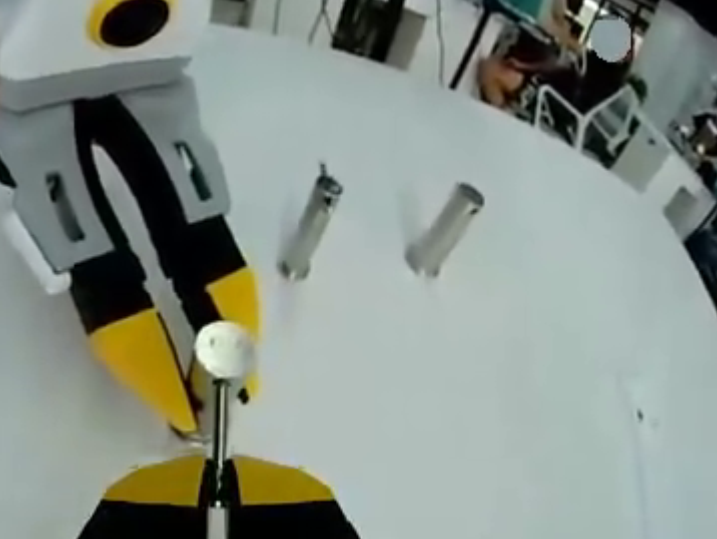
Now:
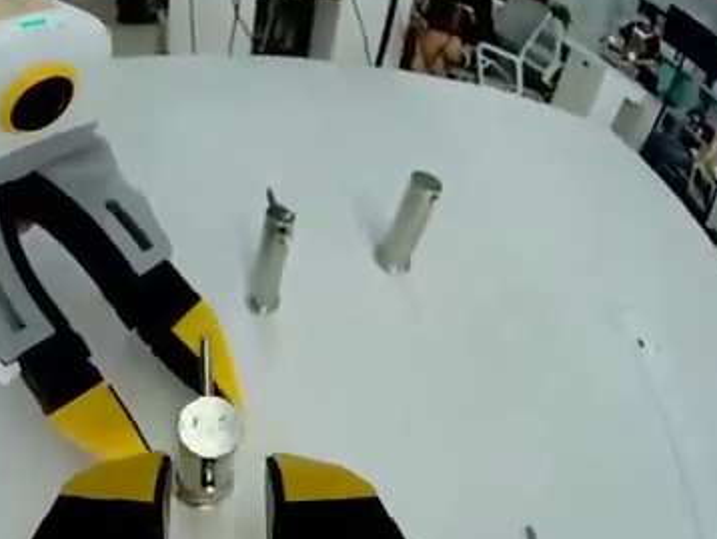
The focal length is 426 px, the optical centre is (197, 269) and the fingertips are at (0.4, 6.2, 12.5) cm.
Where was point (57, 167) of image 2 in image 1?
[136, 95]
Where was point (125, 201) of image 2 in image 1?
[195, 145]
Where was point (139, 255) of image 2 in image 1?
[195, 203]
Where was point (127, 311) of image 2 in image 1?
[168, 259]
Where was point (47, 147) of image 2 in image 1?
[130, 72]
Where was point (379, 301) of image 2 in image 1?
[400, 299]
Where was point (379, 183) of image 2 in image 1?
[426, 190]
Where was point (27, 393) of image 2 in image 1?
[70, 307]
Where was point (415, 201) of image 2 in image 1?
[455, 211]
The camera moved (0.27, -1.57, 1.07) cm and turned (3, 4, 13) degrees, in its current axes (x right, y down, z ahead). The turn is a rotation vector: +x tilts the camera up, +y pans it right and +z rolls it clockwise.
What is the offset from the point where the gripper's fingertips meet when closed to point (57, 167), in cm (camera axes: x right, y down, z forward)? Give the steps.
In image 1: (136, 95)
Lens distortion: too large to triangulate
Estimated depth ≈ 15.8 cm
Right of the camera ≈ -5.5 cm
Down from the camera ≈ -4.0 cm
Offset = (right, down, depth) − fingertips = (-5.5, -4.0, 15.8) − (0.4, 6.2, 12.5) = (-5.9, -10.2, 3.3) cm
Between the fingers? no
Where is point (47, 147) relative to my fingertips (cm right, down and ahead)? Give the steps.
In image 1: (130, 72)
Lens distortion: too large to triangulate
Estimated depth ≈ 14.4 cm
Right of the camera ≈ -5.5 cm
Down from the camera ≈ -4.5 cm
Offset = (right, down, depth) − fingertips = (-5.5, -4.5, 14.4) − (0.4, 6.2, 12.5) = (-5.9, -10.7, 1.9) cm
Between the fingers? no
